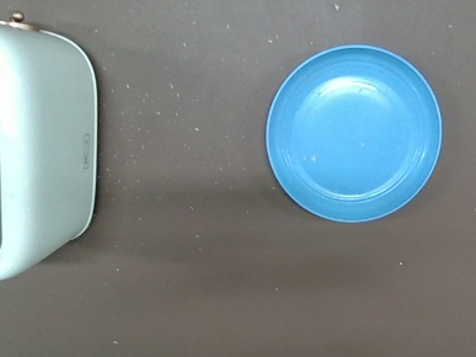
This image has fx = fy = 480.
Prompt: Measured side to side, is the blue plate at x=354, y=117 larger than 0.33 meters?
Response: no

